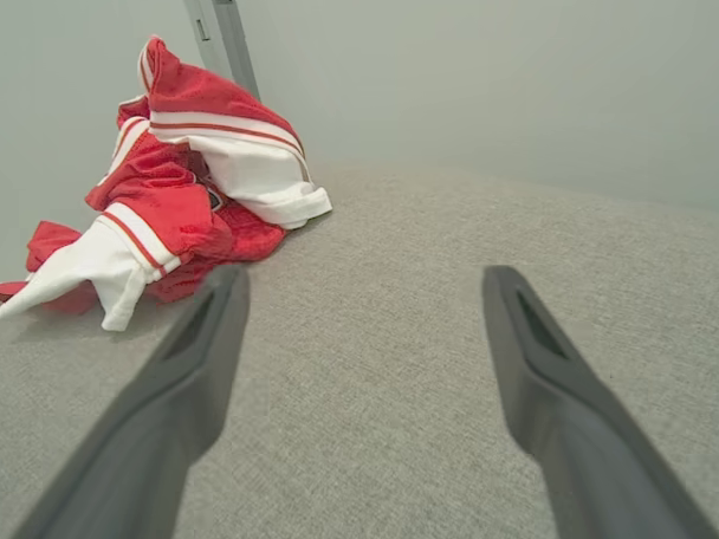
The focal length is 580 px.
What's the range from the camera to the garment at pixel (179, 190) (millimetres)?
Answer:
approximately 381 mm
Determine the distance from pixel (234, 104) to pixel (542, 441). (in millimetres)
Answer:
approximately 378 mm
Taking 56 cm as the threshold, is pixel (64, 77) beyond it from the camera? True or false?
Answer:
true
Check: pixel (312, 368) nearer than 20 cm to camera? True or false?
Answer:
false
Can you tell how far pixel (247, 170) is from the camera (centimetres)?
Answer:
approximately 40.5 cm
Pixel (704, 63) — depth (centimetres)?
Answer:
approximately 58.4 cm
